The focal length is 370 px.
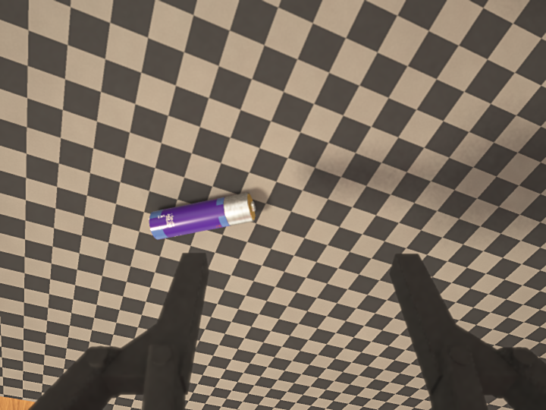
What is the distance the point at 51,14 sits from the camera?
136mm

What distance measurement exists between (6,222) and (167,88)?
4.66 inches

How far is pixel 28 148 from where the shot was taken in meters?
0.17

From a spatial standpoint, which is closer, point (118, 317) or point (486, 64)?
point (486, 64)

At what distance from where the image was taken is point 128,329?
249 mm

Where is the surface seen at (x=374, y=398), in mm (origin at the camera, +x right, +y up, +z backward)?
(85, -161, -308)

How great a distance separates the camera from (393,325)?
249 millimetres

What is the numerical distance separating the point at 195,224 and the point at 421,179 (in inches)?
4.39

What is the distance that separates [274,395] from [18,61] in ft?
0.92

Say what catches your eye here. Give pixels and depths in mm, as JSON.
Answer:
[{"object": "battery", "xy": [202, 216], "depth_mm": 176}]

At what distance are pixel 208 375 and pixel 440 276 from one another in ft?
0.60

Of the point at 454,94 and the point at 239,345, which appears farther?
the point at 239,345

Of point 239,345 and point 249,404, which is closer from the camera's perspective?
point 239,345

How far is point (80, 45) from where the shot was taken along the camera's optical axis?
0.469 ft

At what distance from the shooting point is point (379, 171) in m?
0.18

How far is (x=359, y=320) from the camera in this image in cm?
24.6

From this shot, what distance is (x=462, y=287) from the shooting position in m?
0.23

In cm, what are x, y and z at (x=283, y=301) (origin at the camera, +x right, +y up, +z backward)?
(0.7, -6.1, -23.4)
